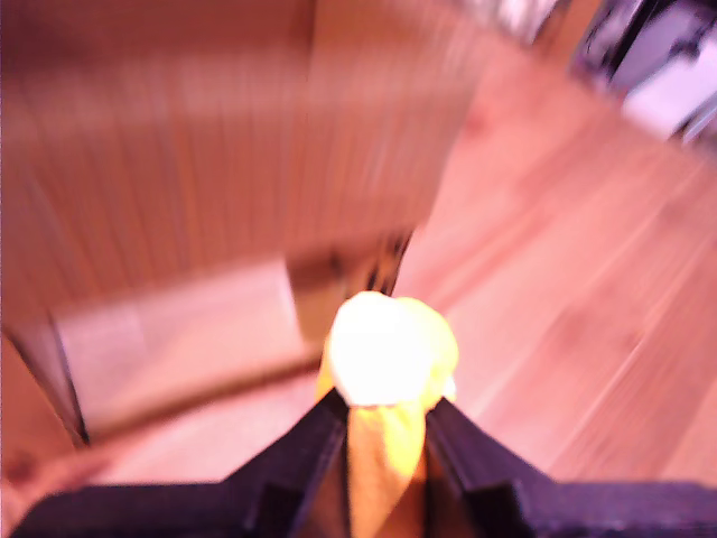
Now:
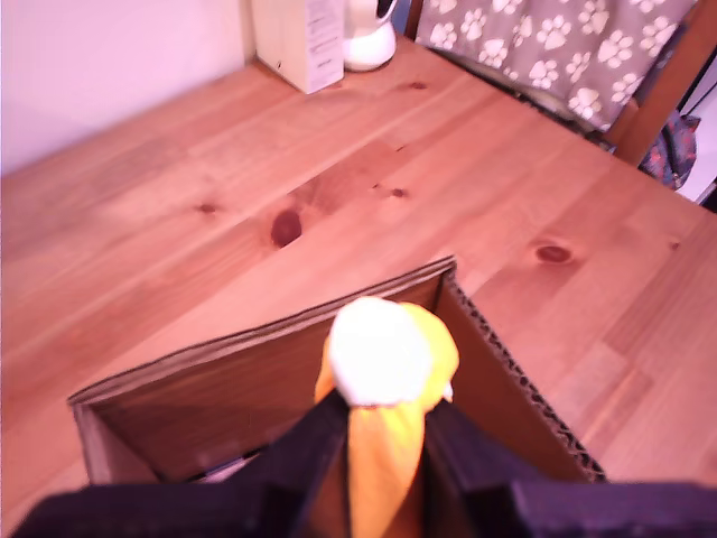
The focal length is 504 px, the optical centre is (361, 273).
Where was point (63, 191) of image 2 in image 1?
out of view
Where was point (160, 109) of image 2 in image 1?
hidden
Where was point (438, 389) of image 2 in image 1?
on the gripper
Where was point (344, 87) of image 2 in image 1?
hidden
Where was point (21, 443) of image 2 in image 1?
out of view
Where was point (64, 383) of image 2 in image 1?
out of view
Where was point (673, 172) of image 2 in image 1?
hidden
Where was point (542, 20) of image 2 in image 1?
out of view
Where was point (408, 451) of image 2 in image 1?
moved
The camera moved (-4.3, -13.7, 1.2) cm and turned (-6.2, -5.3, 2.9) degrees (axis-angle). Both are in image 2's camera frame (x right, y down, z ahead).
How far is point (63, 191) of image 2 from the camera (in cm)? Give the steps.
Same point in image 1: out of view, so can't triangulate
Estimated depth ≈ 45.1 cm
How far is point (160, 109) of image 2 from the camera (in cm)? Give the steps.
Same point in image 1: hidden, so can't triangulate
Estimated depth ≈ 52.5 cm
